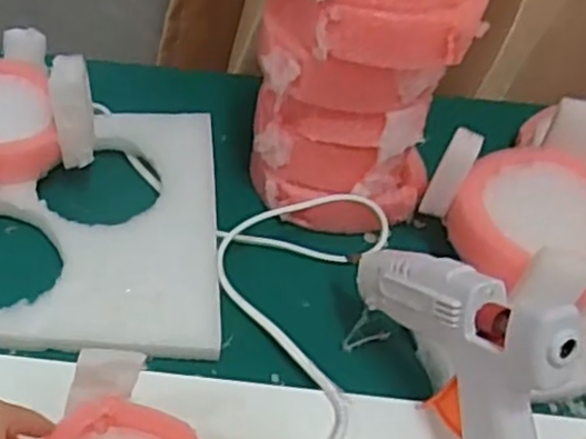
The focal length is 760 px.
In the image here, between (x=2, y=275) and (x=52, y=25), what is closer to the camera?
(x=2, y=275)

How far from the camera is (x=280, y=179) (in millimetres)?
479

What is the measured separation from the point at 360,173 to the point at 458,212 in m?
0.058

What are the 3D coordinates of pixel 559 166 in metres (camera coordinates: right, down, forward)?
(0.147, -0.028, 0.495)

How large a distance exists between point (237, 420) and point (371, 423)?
0.215 ft

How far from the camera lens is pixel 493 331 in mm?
346

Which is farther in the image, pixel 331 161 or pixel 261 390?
pixel 331 161

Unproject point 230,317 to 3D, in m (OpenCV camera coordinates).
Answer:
(-0.035, 0.054, 0.422)

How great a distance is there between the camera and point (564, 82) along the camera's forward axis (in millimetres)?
694

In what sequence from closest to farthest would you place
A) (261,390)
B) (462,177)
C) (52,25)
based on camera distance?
(261,390) → (462,177) → (52,25)

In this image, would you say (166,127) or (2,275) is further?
(166,127)

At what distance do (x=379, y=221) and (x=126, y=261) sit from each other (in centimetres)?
15.7

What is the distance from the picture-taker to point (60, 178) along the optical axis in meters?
0.471

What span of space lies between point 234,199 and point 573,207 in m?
0.186

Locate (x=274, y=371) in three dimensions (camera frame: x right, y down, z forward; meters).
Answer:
(-0.011, 0.081, 0.406)

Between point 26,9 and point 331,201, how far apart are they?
1.207ft

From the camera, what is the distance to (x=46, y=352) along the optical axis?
1.242ft

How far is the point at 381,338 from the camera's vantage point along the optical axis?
43.9 centimetres

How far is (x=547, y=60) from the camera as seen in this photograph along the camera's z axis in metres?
0.665

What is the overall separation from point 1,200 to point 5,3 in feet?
0.995

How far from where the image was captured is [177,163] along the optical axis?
472 mm

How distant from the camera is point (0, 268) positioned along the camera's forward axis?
411mm

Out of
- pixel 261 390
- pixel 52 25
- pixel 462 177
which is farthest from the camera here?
pixel 52 25
